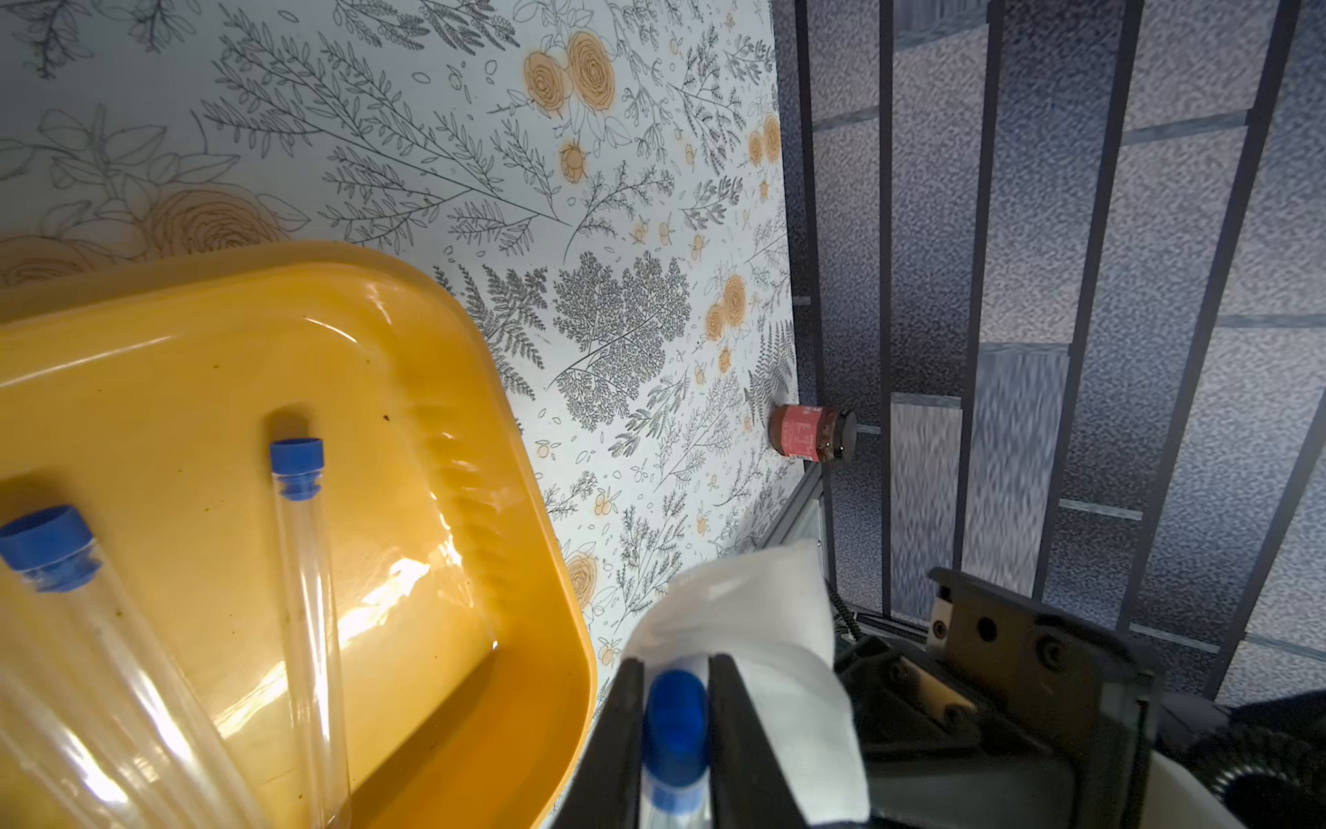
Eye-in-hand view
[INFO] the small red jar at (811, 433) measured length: 0.09 meters
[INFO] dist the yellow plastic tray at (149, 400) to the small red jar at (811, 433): 0.47 meters
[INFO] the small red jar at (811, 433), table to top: 0.08 meters
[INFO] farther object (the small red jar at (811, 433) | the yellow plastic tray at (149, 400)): The small red jar
